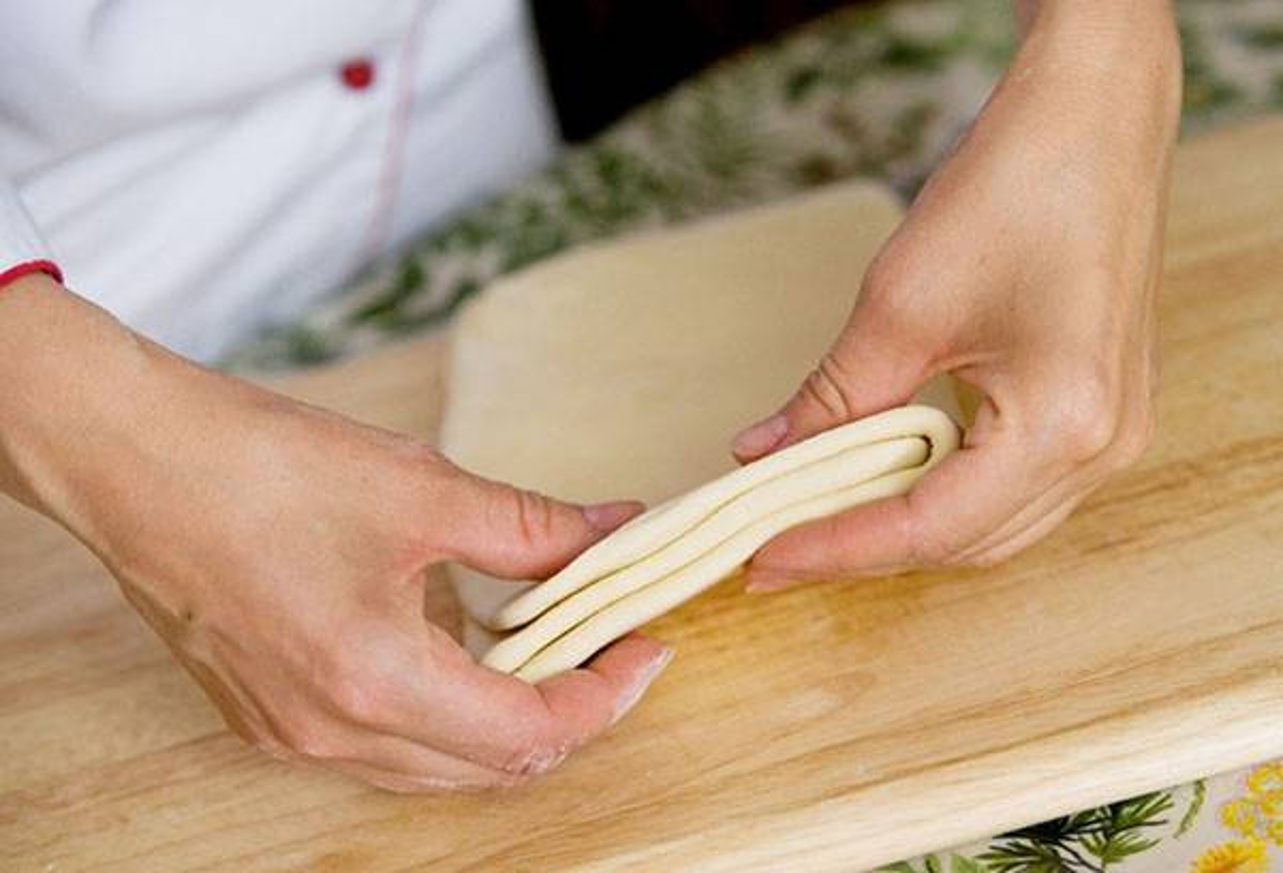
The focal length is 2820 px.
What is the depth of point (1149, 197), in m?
0.829
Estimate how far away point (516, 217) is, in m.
1.132
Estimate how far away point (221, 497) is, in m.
0.758
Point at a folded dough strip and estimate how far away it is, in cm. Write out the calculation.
Pixel: (717, 497)
Endpoints: (486, 621), (931, 407)
Size in pixels = √((931 − 486)² + (621 − 407)²) = 494 px
Actual size ≈ 14.0 cm
Distance from the camera = focal length × actual size ÷ size in pixels = 2820 × 14.0 ÷ 494 = 79.9 cm
